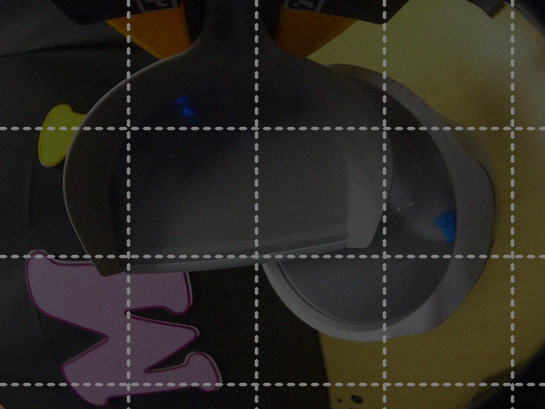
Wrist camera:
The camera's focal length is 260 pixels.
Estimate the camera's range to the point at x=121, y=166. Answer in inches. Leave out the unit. 5.3
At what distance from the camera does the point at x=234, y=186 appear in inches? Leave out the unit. 6.2
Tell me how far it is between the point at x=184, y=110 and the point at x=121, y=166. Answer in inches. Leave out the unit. 2.3
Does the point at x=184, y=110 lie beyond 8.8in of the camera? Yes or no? No.
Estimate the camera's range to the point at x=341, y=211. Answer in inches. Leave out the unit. 7.3
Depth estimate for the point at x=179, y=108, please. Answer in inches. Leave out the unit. 5.2
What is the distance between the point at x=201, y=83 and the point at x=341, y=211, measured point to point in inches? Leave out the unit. 5.5
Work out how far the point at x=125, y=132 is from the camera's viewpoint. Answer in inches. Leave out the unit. 5.0
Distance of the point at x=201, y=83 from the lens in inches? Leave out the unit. 4.7
